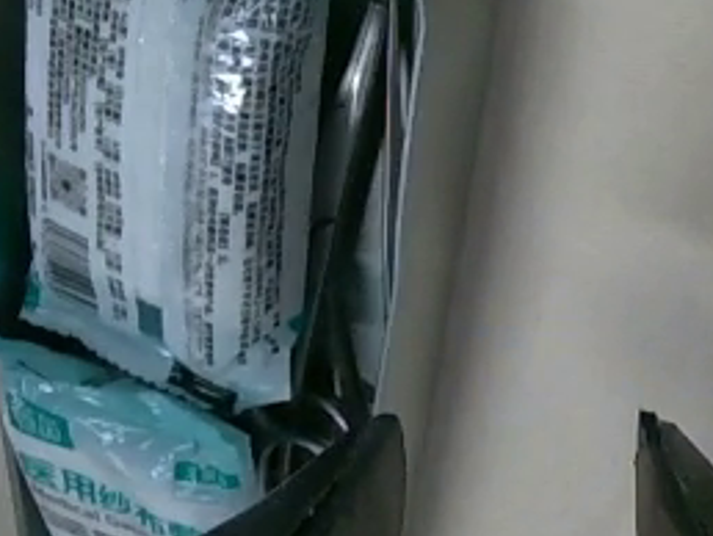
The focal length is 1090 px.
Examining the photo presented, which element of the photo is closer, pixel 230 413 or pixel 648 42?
pixel 648 42

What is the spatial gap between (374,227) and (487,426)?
5.1 centimetres

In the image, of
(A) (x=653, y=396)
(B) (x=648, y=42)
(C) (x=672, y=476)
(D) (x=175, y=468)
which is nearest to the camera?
(C) (x=672, y=476)

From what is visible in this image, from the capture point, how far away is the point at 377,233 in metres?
0.194

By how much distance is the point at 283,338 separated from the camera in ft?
0.669

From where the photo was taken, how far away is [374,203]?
192 mm

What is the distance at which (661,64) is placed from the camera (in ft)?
0.538

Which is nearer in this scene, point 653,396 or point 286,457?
point 653,396

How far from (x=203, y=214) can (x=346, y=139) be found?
0.087 feet

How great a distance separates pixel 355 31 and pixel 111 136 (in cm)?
4.3

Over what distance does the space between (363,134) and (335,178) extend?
11mm

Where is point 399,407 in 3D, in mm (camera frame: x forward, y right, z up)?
(210, 9, -27)

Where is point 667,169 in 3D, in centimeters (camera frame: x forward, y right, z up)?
(17.2, 5.0, 1.6)

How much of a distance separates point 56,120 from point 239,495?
78 millimetres

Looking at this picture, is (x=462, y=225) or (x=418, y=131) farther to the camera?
(x=462, y=225)

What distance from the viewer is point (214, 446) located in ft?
0.702

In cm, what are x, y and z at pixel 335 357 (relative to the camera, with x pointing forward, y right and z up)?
(21.3, -0.3, -1.7)

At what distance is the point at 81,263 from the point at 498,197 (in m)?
0.077

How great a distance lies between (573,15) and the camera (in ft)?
0.550

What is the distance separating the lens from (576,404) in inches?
8.03

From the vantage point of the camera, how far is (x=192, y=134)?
0.586ft

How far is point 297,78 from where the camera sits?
17.5 cm

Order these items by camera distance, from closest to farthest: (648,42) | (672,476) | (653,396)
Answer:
(672,476)
(648,42)
(653,396)
